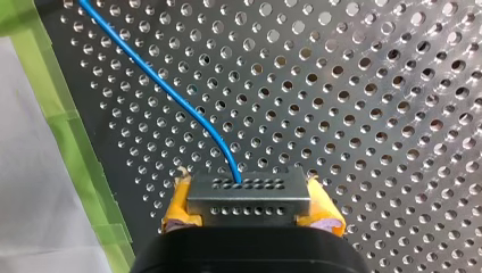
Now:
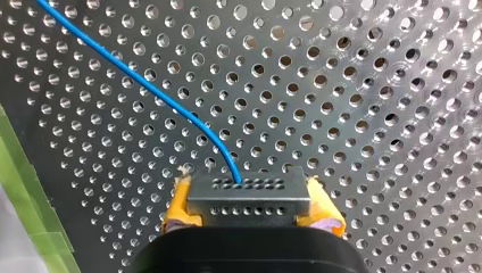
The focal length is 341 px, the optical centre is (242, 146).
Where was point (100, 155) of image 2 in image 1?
[163, 154]
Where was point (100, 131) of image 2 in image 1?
[164, 132]
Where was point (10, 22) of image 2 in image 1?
[90, 35]
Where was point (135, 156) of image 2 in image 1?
[194, 156]
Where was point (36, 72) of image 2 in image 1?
[110, 79]
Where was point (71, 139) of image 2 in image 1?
[137, 139]
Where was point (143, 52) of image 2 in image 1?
[208, 63]
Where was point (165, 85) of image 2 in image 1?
[225, 92]
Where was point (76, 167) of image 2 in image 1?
[140, 165]
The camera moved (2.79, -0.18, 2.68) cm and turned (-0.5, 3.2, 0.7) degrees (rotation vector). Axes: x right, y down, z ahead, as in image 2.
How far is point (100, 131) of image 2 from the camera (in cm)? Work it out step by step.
Match in image 1: (164, 132)
Lens distortion: small
With the camera's turn undone = (164, 132) rotated by (0.5, -3.2, -0.7) degrees = (143, 130)
Parallax in x = 143 - 100 = 43 px
Pixels from centre = 143 - 242 = -99 px
Depth = (focal length × move right - pixels from centre × move ahead) / parallax = (341 × 2.79 - (-99) × 2.68) / 43 = (951.39 - (-265.32)) / 43 = 1216.71 / 43 = 28.3 cm
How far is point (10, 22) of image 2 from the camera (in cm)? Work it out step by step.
Match in image 1: (90, 35)
Lens distortion: small
With the camera's turn undone = (90, 35) rotated by (0.5, -3.2, -0.7) degrees = (65, 31)
Parallax in x = 65 - 10 = 55 px
Pixels from centre = 65 - 242 = -177 px
Depth = (focal length × move right - pixels from centre × move ahead) / parallax = (341 × 2.79 - (-177) × 2.68) / 55 = (951.39 - (-474.36)) / 55 = 1425.75 / 55 = 25.9 cm
